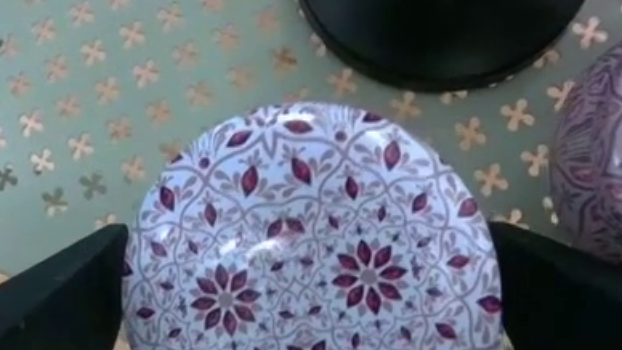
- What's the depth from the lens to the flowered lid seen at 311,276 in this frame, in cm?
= 8.1
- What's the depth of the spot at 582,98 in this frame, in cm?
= 9.2
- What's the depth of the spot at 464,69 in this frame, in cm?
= 11.5
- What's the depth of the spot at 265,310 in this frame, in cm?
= 8.2
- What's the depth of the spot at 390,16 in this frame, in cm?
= 11.3
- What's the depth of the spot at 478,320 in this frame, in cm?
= 7.9
